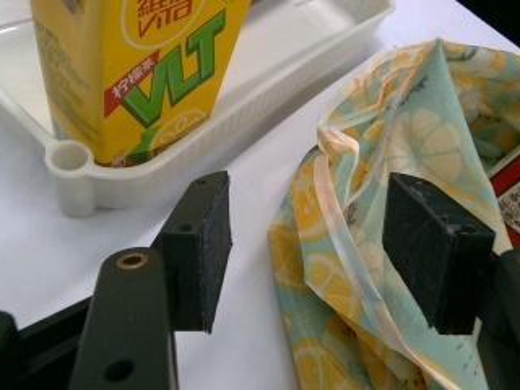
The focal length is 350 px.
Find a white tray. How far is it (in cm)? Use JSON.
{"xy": [299, 36], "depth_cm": 29.8}
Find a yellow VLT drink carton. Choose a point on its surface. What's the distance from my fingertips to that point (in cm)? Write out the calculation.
Where the fingertips would meet: at (304, 201), depth ≈ 11.2 cm
Yellow VLT drink carton: at (135, 54), depth ≈ 11.6 cm
Forward = object depth - fingertip depth = 11.6 - 11.2 = 0.4 cm
Right of the fingertips ≈ -5.5 cm
Down from the fingertips ≈ -4.8 cm
Distance = sqrt(forward^2 + right^2 + down^2) = sqrt(0.4^2 + (-5.5)^2 + (-4.8)^2) = 7.3 cm
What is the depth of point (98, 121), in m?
0.128
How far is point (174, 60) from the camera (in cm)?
13.5
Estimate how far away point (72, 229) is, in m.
0.158
